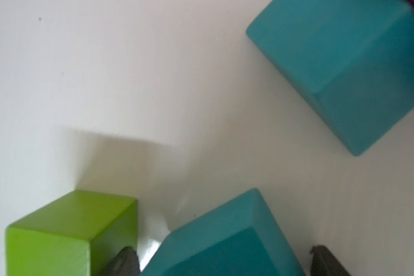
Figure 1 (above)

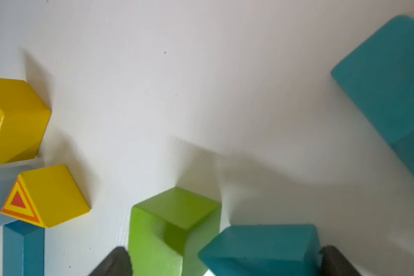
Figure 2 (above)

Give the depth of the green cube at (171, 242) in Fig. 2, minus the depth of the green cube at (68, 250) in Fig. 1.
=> 23 millimeters
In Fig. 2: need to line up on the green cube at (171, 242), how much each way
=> 20 millimeters left, then 0 millimeters up
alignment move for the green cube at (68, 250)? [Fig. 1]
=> 47 millimeters left, then 18 millimeters up
